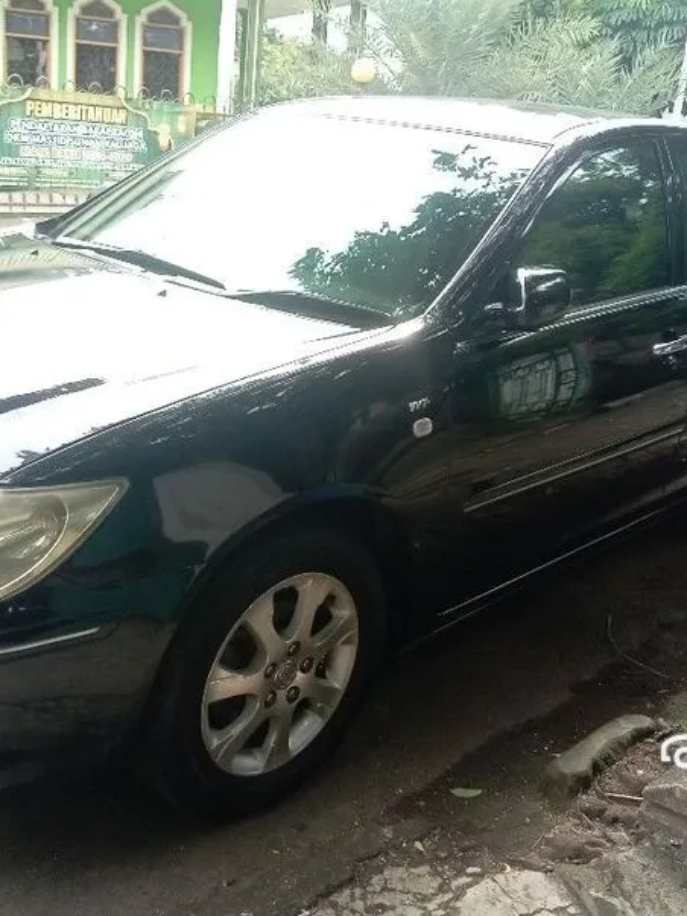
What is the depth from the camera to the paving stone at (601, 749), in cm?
299.2
